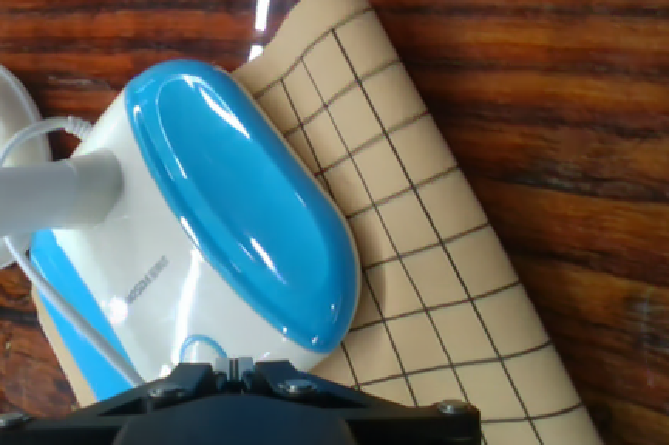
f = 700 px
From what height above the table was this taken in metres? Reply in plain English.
The camera is at 0.274 m.
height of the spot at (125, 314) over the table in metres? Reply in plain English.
It's 0.039 m up.
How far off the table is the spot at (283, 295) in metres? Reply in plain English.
Its height is 0.032 m.
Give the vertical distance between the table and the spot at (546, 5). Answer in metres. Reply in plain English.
It's 0.000 m up.
